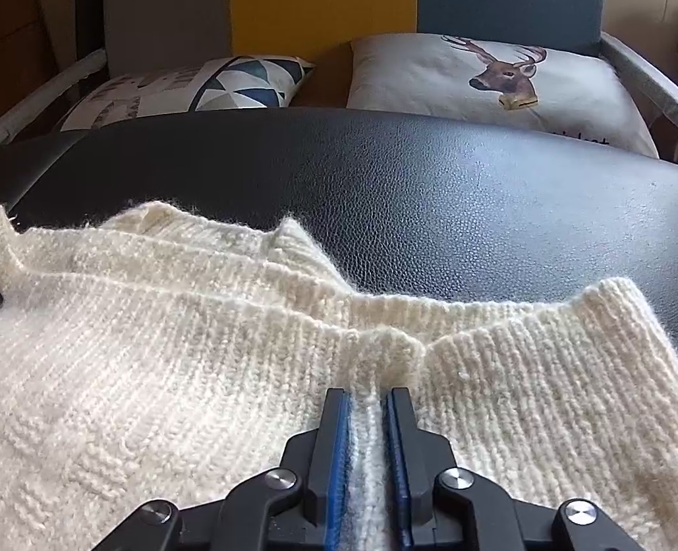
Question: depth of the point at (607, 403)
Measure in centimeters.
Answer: 10.6 centimeters

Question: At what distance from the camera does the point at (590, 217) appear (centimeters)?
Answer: 21.1 centimeters

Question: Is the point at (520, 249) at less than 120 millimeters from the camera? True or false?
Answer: false

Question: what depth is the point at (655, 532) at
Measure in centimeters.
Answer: 7.4 centimeters

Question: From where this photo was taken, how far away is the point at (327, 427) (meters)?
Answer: 0.100 meters

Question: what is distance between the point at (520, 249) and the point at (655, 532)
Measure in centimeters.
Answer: 15.1 centimeters

